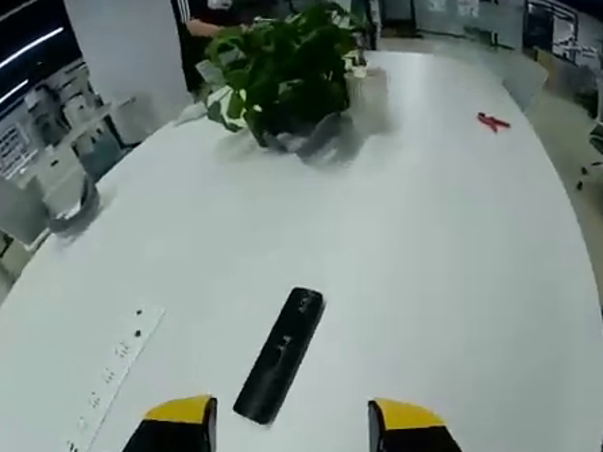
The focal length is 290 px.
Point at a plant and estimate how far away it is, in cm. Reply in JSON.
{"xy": [288, 73], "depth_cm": 44.7}
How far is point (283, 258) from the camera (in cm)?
36.8
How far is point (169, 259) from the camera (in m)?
0.413
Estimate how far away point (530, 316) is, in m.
0.239
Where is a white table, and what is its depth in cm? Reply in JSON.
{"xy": [416, 250], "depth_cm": 33.5}
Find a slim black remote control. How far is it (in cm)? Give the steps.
Pixel: (281, 354)
Opposite edges: (263, 345), (300, 364)
Apparent size = √((300 − 263)² + (364 − 345)²) = 42 px
True size ≈ 4.3 cm
Depth = focal length × true size ÷ apparent size = 290 × 4.3 ÷ 42 = 29.7 cm
